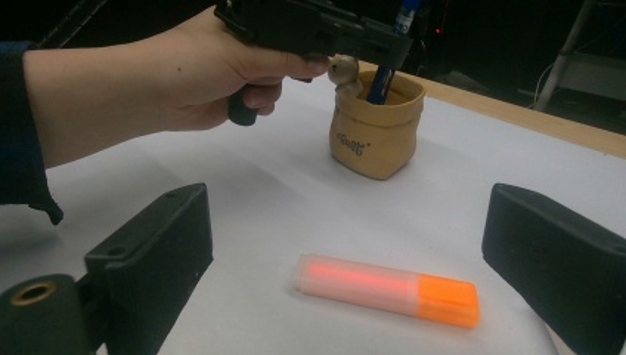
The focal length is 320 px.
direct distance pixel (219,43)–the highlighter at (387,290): 19 centimetres
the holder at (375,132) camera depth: 27 centimetres
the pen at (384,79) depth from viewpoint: 26 centimetres
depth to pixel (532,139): 35 centimetres
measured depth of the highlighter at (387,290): 20 centimetres
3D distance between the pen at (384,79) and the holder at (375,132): 4 centimetres
